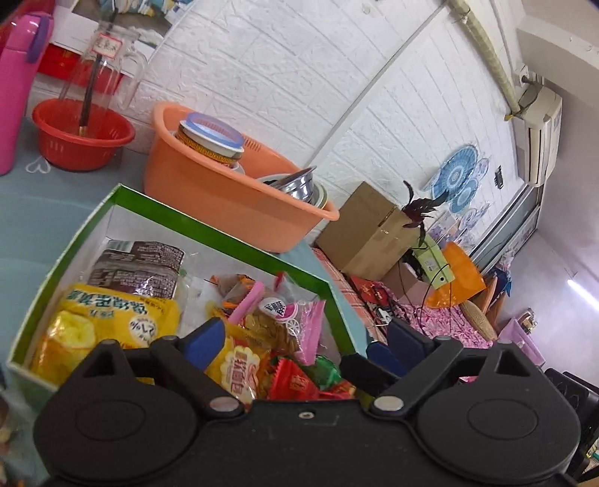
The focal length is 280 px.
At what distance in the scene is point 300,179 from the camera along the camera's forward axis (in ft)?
1.223

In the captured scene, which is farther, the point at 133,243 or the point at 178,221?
the point at 178,221

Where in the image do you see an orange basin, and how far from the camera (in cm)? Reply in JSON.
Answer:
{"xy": [225, 202], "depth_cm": 32.2}

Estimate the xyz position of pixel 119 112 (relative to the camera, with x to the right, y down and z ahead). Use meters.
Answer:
(-0.319, -0.245, 0.347)

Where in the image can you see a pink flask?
[15,94]

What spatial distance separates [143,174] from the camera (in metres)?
0.378

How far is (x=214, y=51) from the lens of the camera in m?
0.364

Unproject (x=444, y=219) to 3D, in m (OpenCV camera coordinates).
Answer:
(0.660, -0.179, 1.220)

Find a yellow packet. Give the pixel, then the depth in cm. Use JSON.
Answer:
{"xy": [112, 318], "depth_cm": 12.2}

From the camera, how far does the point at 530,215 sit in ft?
6.905

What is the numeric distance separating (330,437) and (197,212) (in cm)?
31.8

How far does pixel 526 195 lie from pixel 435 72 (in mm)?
1720

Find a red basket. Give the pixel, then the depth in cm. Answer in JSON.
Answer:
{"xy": [81, 139], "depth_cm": 22.6}

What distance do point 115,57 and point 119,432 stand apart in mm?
418

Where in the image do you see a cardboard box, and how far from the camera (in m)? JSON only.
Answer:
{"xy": [369, 229], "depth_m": 0.743}

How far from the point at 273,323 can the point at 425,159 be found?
2.764ft

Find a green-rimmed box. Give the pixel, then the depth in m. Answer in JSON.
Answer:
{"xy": [232, 240], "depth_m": 0.279}

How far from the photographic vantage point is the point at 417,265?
0.956 m

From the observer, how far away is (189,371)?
0.072 metres

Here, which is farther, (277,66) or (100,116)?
(277,66)

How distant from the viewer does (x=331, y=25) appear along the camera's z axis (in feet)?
1.346

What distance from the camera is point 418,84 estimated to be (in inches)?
23.72

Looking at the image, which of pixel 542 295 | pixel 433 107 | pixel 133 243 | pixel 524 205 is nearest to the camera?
pixel 133 243
